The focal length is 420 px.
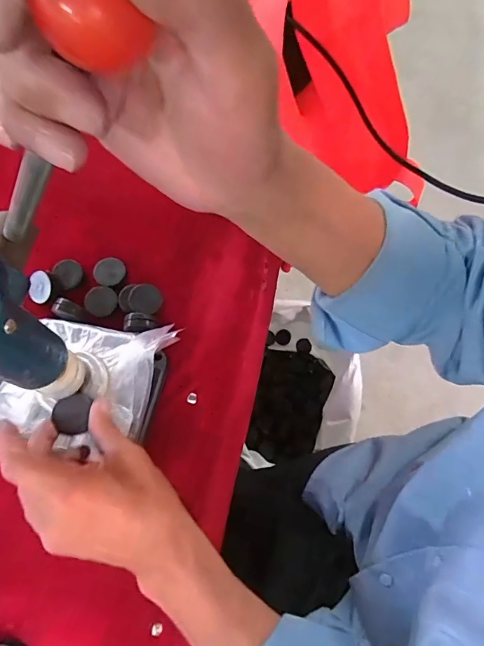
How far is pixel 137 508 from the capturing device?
0.894 feet

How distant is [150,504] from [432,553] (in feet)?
0.814

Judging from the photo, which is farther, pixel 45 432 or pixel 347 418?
pixel 347 418

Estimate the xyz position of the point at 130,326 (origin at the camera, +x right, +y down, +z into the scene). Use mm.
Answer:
(-107, 4, 400)

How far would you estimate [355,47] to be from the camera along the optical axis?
1.314 ft

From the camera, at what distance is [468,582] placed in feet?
0.935

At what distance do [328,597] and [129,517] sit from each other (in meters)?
0.272

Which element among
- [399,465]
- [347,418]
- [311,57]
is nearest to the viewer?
[311,57]

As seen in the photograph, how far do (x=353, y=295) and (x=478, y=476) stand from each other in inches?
7.14

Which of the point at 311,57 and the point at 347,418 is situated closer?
the point at 311,57

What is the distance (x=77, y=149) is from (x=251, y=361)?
1.029 feet

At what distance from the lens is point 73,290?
0.433m

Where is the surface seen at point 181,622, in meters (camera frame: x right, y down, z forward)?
(-0.041, 0.202, 0.282)

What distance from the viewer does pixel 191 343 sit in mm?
425

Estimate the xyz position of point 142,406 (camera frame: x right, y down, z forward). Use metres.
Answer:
(-0.087, 0.073, 0.363)

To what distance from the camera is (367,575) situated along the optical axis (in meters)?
0.404

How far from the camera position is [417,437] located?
1.703 feet

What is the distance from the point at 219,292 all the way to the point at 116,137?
253 millimetres

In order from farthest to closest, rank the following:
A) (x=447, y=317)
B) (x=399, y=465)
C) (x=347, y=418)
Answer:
(x=347, y=418) > (x=399, y=465) > (x=447, y=317)

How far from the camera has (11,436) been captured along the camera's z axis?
0.282 metres

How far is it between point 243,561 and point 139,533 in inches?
8.67

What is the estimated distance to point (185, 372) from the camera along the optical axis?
418 mm
